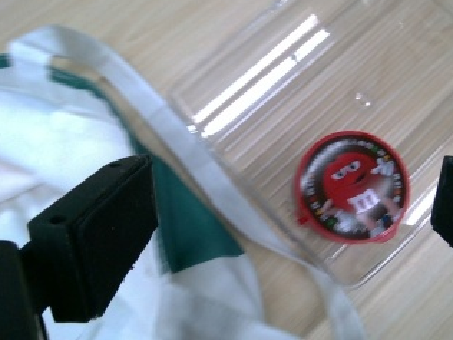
Image-space vertical direction needed to move the white cloth bag at (32, 132) onto the round red candy tin at (351, 187): up or down?
down
Does the round red candy tin at (351, 187) have a width above 30 millimeters? Reply YES or NO.
YES.
If the robot picked up the white cloth bag at (32, 132), which horizontal direction would it need to carry it to reach the round red candy tin at (351, 187)?
right
